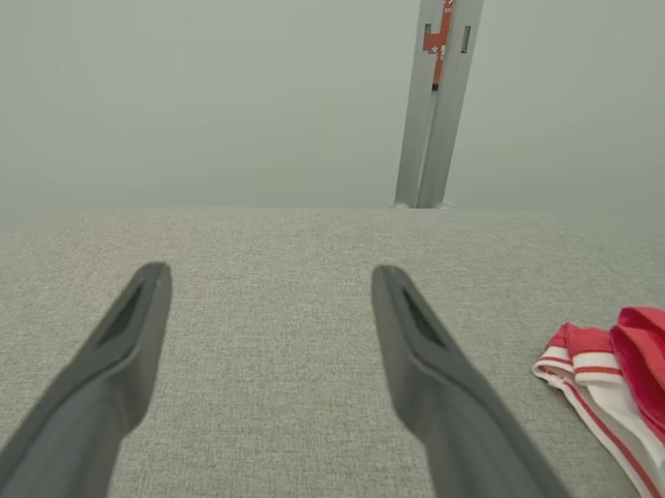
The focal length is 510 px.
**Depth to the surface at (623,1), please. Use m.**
0.719 m.

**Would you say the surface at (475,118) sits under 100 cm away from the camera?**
Yes.

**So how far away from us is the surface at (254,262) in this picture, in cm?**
38.0 cm.

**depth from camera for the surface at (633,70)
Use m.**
0.766 m.

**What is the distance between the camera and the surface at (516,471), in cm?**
6.8 cm.

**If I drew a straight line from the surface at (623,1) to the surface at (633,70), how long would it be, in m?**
0.098 m.

